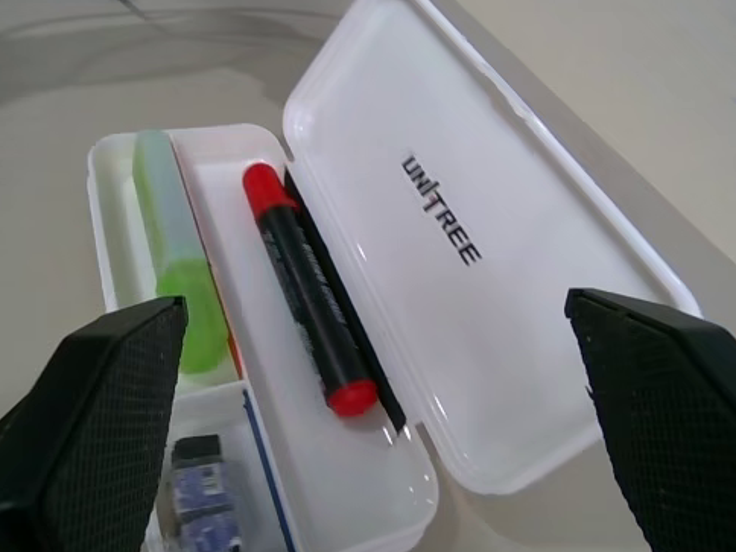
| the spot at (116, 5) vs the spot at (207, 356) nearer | The spot at (207, 356). |
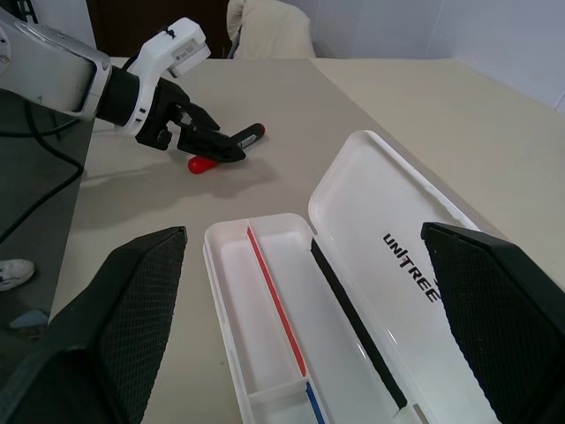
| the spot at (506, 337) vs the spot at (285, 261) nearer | The spot at (506, 337). |
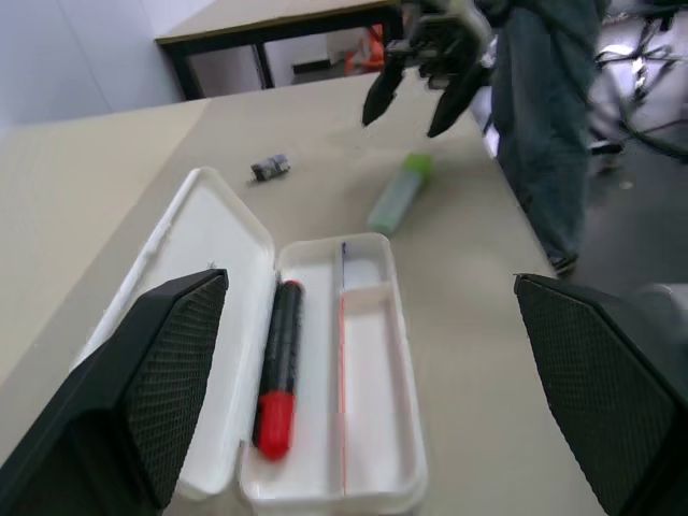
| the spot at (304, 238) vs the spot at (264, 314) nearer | The spot at (264, 314). |
